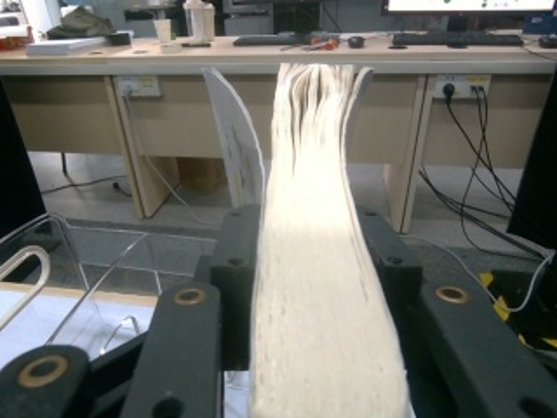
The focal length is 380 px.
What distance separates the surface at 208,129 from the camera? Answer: 1.51 m from the camera.
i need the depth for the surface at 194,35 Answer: That's 1.62 m.
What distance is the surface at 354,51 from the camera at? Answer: 1.34 m from the camera.
